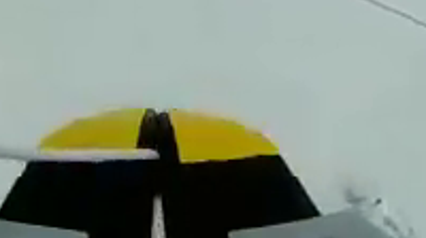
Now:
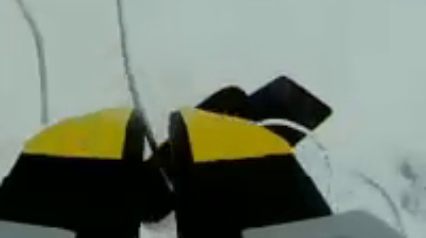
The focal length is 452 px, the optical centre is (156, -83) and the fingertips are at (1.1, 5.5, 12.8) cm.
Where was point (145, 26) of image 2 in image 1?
[84, 79]
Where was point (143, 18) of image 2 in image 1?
[81, 71]
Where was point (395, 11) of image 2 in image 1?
[322, 43]
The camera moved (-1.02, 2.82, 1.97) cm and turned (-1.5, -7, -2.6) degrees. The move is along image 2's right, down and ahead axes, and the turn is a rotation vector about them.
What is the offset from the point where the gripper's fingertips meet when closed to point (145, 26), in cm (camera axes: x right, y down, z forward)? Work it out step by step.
Same point in image 1: (84, 79)
Lens distortion: too large to triangulate
Estimated depth: about 24.7 cm
Right of the camera = (x - centre x) * depth / focal length = (145 - 156) * 24.7 / 452 = -0.6 cm
Down from the camera = (y - centre y) * depth / focal length = (26 - (-83)) * 24.7 / 452 = 6.0 cm
Offset = (right, down, depth) - fingertips = (-0.6, 6.0, 24.7) - (1.1, 5.5, 12.8) = (-1.7, 0.5, 11.9) cm
Between the fingers? no
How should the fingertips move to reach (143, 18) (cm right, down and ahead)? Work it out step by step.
Same point in image 1: (81, 71)
Lens distortion: too large to triangulate
Estimated depth: about 25.4 cm
Right of the camera = (x - centre x) * depth / focal length = (143 - 156) * 25.4 / 452 = -0.7 cm
Down from the camera = (y - centre y) * depth / focal length = (18 - (-83)) * 25.4 / 452 = 5.7 cm
Offset = (right, down, depth) - fingertips = (-0.7, 5.7, 25.4) - (1.1, 5.5, 12.8) = (-1.8, 0.2, 12.6) cm
Between the fingers? no
